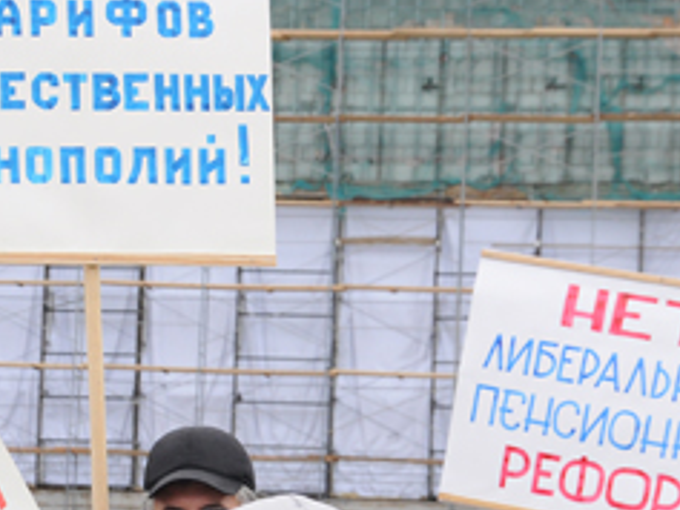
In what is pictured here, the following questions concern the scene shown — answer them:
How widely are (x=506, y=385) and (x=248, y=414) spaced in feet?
76.3

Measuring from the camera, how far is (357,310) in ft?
94.1

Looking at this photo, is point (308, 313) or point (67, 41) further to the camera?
point (308, 313)

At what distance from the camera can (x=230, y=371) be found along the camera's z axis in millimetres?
27780

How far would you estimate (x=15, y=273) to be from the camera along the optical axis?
2878 centimetres

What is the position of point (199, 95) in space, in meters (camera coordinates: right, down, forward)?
(-0.27, -0.31, 3.78)

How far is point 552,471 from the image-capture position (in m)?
5.14

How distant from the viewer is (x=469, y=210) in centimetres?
2864

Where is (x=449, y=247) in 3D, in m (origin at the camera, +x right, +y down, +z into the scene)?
(1.61, -0.10, 28.73)

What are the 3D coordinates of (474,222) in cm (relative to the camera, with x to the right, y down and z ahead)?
(198, -48, 2865)

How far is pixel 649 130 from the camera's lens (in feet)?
95.9

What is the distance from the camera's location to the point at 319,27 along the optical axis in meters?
29.7

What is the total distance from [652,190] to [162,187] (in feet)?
84.5

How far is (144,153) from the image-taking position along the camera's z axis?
3737 millimetres

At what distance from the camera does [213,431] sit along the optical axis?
3645 mm

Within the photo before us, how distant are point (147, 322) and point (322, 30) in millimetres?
5098

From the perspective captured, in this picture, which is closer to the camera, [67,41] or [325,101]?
[67,41]

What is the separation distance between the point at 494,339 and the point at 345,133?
24198 mm

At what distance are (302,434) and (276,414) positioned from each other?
0.49 metres

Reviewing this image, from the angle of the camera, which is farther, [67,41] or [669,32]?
[669,32]

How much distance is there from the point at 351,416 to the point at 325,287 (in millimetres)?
2077
